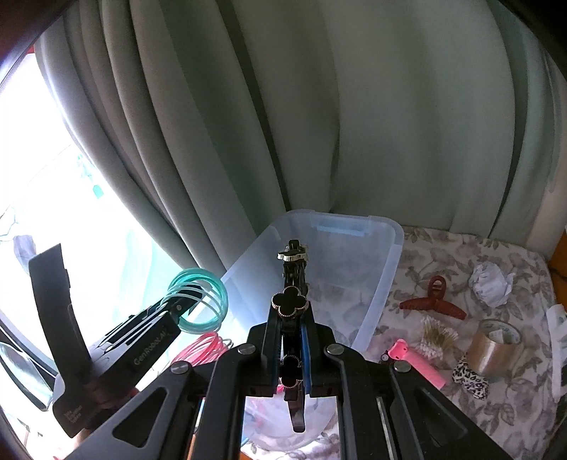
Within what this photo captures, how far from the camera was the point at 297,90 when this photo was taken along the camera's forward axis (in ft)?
1.060

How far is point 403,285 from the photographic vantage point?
0.370 meters

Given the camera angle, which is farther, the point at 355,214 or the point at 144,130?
the point at 355,214

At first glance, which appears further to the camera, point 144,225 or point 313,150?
point 313,150

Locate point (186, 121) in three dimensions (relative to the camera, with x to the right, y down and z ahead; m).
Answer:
(-0.124, -0.157, 0.217)

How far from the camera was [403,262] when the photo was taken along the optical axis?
1.340 ft

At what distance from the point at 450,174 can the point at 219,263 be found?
45.5 cm

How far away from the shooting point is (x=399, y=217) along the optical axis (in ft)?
1.501

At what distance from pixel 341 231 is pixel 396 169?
0.187 metres

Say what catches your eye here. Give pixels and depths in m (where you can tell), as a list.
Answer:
- clear bin [376, 283]
- black clover headband [291, 301]: 0.109 m

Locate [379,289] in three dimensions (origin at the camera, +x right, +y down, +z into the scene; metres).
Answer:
(0.095, 0.043, 0.207)

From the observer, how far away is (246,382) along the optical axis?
0.067m

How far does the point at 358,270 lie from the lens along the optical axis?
14.88 inches

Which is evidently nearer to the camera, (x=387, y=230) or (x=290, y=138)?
(x=387, y=230)

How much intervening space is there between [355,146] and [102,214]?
49.50 inches

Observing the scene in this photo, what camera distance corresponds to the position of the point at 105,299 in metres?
0.935

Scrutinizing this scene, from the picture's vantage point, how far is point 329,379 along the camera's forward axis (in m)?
0.067

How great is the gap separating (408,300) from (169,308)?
346mm
